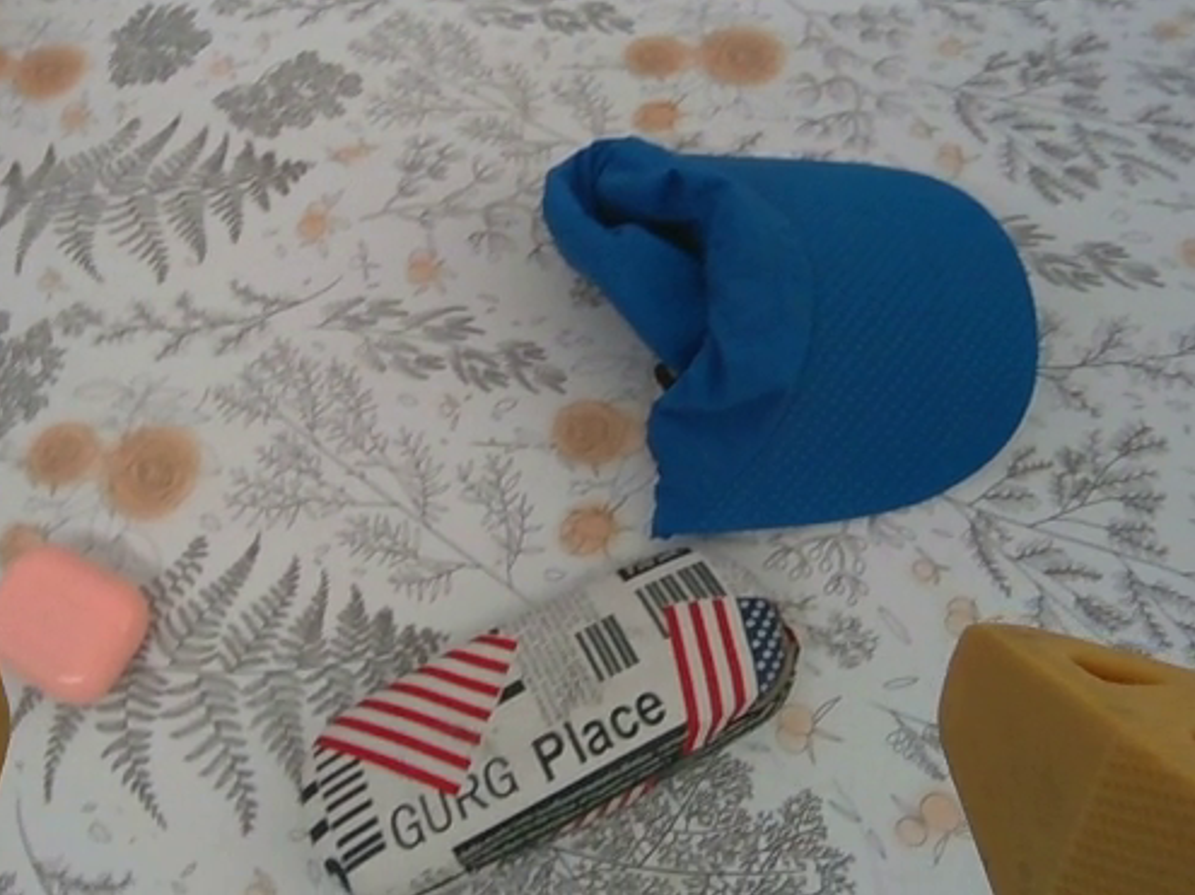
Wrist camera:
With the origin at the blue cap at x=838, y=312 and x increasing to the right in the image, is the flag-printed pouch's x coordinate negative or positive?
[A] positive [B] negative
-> B
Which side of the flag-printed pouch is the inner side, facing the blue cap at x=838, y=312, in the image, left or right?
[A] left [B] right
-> B
